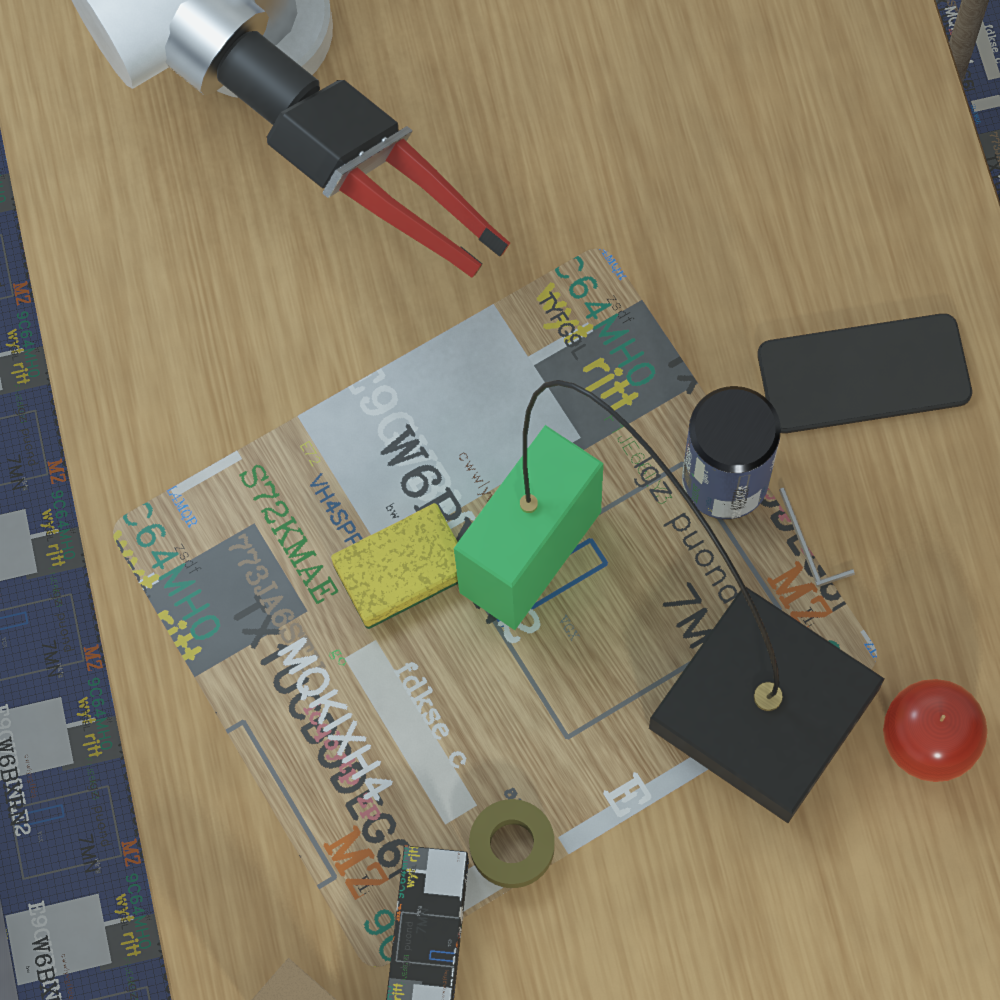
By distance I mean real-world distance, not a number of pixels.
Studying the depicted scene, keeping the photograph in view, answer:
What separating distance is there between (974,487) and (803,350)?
16.7 cm

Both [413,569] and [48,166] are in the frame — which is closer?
[413,569]

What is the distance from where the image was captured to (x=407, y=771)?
1.975 metres

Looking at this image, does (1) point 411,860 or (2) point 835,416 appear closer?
(1) point 411,860

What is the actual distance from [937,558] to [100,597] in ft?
2.073

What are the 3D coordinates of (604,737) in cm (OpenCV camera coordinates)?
(7.7, 17.6, 197.9)

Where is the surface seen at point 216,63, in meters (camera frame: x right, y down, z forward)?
(-0.197, -0.303, 1.855)

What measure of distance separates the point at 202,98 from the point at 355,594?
0.441 metres

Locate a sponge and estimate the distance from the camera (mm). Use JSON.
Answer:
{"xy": [398, 566], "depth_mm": 1995}

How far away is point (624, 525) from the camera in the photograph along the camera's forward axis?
202.8 centimetres

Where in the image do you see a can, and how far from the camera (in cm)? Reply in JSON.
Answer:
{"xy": [730, 452], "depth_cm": 191.6}

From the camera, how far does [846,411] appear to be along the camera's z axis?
6.705 feet

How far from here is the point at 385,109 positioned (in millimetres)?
2138

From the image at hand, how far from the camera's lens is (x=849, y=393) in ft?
6.719

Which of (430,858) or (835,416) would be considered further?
(835,416)

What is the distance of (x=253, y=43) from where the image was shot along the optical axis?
185.6 centimetres

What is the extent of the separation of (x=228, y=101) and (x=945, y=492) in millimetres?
648

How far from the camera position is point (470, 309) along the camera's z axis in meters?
2.084

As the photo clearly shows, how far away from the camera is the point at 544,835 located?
6.361ft
